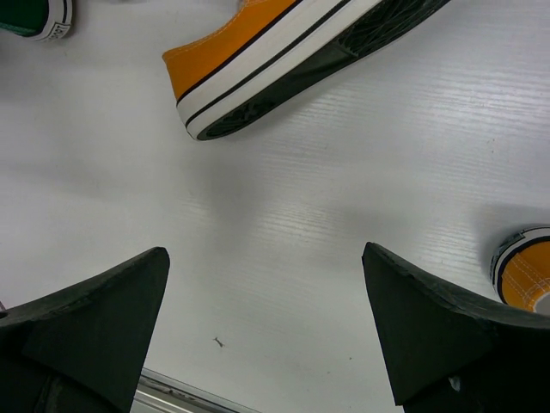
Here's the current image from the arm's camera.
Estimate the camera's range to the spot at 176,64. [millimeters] Looks like 237 millimeters.
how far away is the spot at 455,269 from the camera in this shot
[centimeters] Roughly 25.8 centimeters.
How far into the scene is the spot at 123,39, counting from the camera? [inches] Depth: 11.8 inches.
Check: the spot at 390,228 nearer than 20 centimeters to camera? No
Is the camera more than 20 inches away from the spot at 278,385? No
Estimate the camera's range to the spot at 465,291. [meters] Approximately 0.089 meters.
